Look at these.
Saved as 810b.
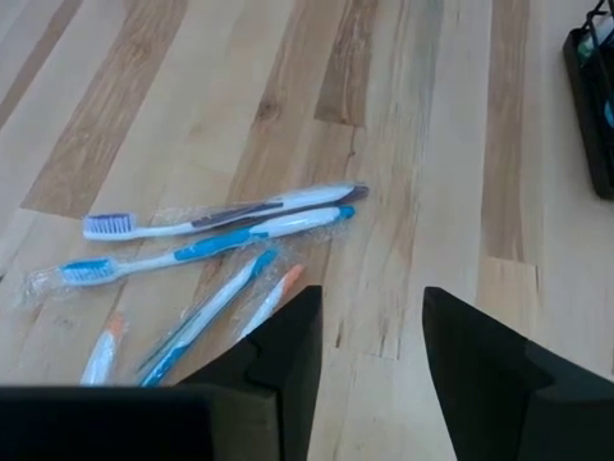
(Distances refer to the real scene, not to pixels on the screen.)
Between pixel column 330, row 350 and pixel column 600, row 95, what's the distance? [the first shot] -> Just about 10.9 inches.
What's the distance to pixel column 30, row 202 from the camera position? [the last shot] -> That's 11.5 inches.
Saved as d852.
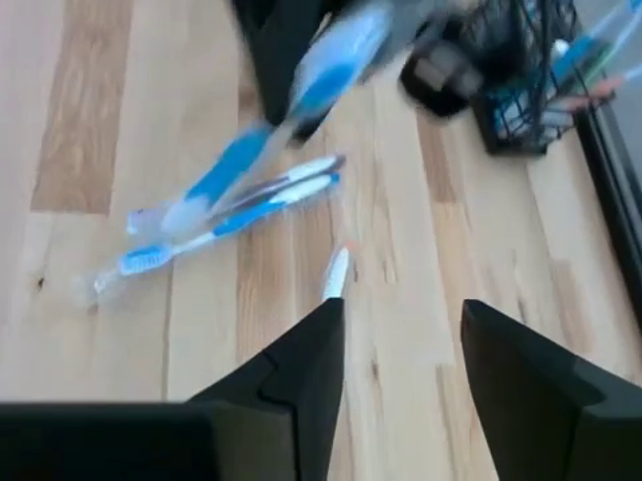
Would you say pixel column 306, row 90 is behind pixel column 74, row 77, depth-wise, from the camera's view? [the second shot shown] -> No.
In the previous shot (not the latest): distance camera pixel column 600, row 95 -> It's about 11.7 inches away.
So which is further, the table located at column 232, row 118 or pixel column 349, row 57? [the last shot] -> The table located at column 232, row 118 is more distant.
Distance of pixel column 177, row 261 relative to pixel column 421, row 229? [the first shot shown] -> approx 6.4 inches
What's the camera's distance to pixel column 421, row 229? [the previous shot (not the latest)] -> I'd estimate 11.0 inches.
